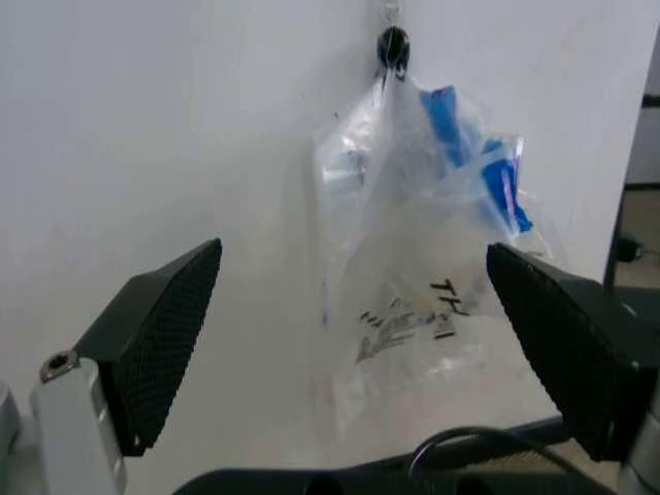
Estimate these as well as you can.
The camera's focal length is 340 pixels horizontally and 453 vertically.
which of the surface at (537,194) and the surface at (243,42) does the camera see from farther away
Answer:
The surface at (537,194).
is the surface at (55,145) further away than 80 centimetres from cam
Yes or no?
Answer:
No.
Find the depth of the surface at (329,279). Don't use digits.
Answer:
Forty-seven centimetres.
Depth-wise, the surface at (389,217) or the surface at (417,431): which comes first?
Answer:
The surface at (389,217).
